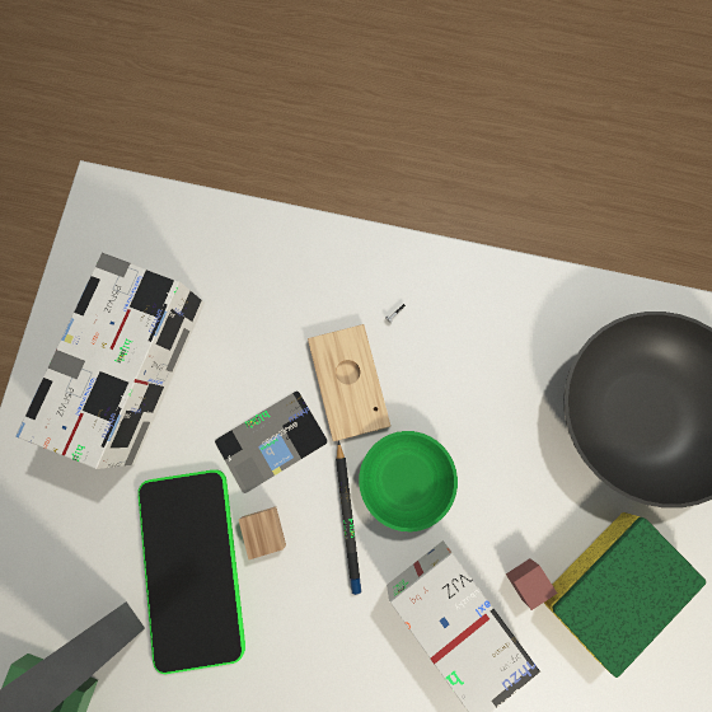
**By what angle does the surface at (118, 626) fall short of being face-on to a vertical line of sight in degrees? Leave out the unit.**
90

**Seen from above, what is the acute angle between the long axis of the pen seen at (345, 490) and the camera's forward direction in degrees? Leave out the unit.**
3

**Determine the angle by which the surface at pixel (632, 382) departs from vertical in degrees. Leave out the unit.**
90

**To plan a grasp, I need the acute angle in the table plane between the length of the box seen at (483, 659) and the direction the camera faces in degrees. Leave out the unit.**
32

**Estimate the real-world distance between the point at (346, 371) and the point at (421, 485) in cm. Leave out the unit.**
11.8

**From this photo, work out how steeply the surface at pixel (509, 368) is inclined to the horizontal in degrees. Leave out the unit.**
0

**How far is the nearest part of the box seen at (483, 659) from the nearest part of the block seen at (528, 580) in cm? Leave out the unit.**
2.3

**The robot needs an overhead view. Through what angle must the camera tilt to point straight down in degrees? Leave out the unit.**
9

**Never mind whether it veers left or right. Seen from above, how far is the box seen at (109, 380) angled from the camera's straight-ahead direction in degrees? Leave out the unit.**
25

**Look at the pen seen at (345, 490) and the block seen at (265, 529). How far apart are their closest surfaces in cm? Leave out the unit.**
5.1

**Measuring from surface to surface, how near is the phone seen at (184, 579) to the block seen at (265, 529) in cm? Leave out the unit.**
1.0

